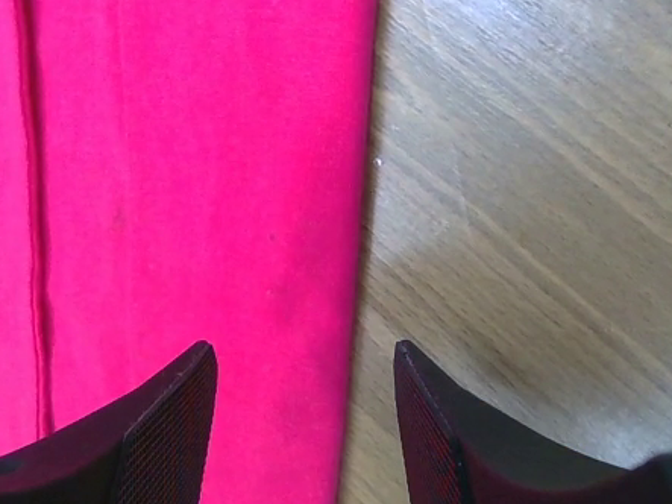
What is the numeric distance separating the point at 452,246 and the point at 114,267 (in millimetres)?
130

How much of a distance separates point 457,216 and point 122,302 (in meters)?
0.13

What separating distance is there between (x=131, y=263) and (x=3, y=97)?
0.283ft

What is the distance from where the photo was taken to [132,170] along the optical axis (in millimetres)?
209

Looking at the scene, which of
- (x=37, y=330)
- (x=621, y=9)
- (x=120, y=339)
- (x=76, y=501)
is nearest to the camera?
(x=76, y=501)

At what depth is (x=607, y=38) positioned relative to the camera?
138mm

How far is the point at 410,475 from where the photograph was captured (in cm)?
12.7

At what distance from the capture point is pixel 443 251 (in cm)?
16.7

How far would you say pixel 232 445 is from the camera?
0.699 ft

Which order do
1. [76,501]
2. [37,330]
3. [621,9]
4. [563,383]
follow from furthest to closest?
[37,330]
[563,383]
[621,9]
[76,501]

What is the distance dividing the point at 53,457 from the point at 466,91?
0.13 meters

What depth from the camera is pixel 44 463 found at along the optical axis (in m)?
0.08

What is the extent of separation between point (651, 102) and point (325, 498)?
0.509ft

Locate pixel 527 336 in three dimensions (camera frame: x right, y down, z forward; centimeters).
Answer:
(5.1, 2.3, 16.0)

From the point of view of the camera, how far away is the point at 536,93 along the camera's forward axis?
147 mm

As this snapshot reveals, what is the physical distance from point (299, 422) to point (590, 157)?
4.78 inches

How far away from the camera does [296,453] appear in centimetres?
20.1

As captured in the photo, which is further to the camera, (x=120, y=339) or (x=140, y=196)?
(x=120, y=339)

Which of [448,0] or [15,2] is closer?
[448,0]

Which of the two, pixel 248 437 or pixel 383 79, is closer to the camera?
pixel 383 79

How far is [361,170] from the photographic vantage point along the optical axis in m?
0.17

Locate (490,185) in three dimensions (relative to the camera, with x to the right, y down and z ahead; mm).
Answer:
(40, -17, 157)

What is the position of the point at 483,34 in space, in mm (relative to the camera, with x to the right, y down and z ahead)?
(37, -54, 150)
